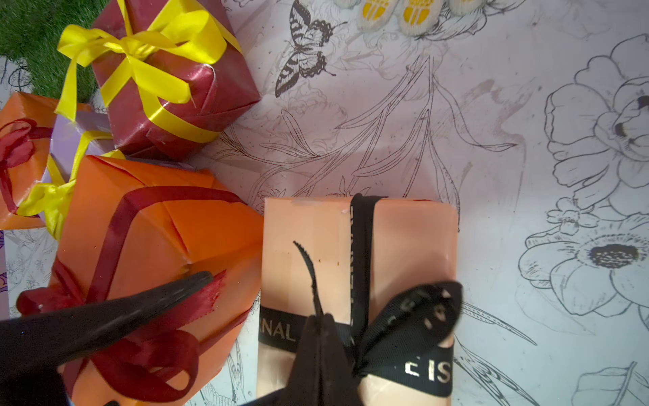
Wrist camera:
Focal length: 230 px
Could you estimate how far the peach gift box at x=414, y=246 is from the camera? Answer in inches. -> The camera is 5.0 inches from the peach gift box at x=414, y=246.
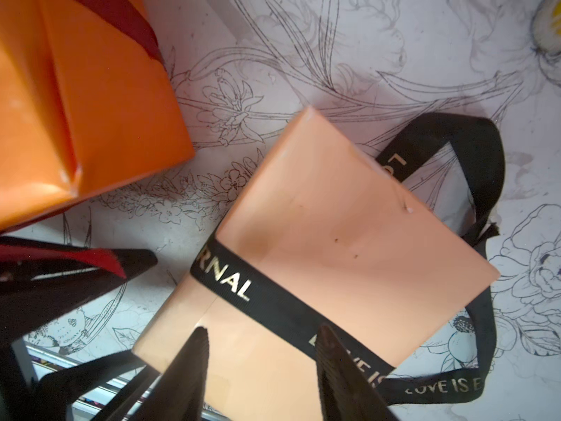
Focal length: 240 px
Could you estimate how far the spot at x=269, y=91 is from the camera? Answer in inches. -> The camera is 6.3 inches from the spot at x=269, y=91.
